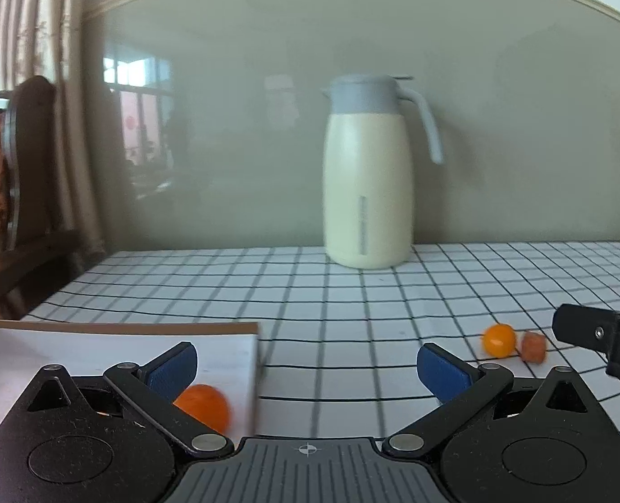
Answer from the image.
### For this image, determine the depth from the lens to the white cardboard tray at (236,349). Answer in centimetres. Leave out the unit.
25.6

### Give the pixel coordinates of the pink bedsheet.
no pink bedsheet in view

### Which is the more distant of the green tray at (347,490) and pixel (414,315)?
not visible

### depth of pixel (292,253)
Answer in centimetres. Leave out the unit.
54.1

